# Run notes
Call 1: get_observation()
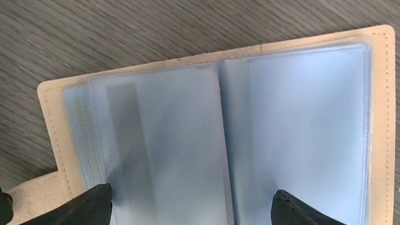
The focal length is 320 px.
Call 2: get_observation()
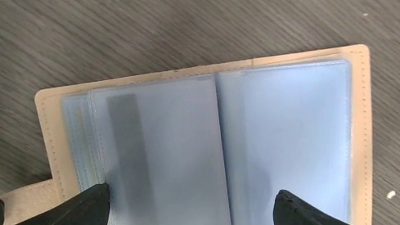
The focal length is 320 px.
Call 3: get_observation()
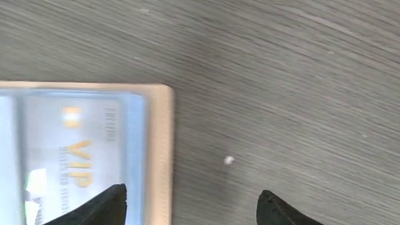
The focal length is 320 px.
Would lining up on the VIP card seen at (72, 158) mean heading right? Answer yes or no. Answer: no
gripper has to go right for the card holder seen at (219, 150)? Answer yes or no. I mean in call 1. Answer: yes
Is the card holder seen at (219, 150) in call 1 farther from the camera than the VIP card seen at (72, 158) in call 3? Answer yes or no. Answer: no
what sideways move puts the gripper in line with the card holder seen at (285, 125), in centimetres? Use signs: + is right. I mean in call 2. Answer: 4.5
